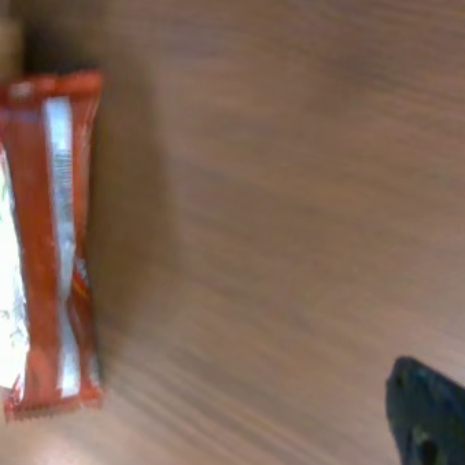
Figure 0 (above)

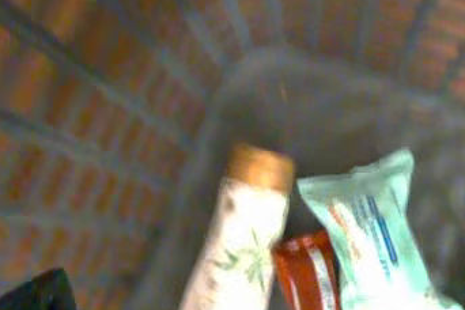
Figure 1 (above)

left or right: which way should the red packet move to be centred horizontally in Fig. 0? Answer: Right
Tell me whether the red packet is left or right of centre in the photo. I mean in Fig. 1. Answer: Right
